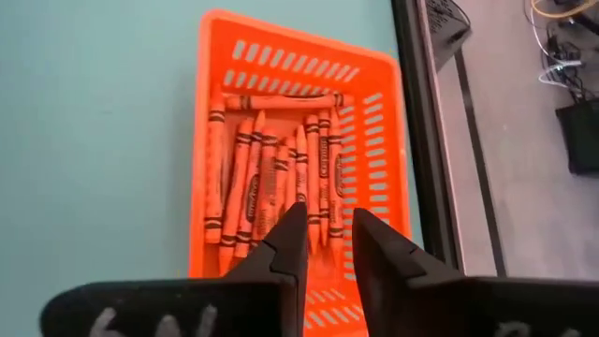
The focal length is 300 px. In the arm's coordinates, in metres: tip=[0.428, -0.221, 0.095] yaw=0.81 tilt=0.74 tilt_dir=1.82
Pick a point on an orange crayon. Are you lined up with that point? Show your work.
Orange crayon: pixel (253, 174)
Going straight down, the gripper lands at: (256, 232)
Gap right in the image: about -0.009 m
Gap up in the image: about 0.033 m
Image right, in the arm's axes = (cos(yaw), sin(yaw)) = (cos(0.81), sin(0.81)) = (0.689, 0.724)
Image up, in the arm's axes = (-sin(yaw), cos(yaw)) = (-0.724, 0.689)
Move = gap right * image right + gap up * image up = -0.009 * (0.689, 0.724) + 0.033 * (-0.724, 0.689) = (-0.030, 0.016) m
Goal = tip + move = (0.428, -0.221) + (-0.030, 0.016) = (0.398, -0.205) m
Length of the move = sqrt((-0.030)^2 + 0.016^2) = 0.034 m
Lined up (within 0.02 m)? 0.034 >= 0.02, so no
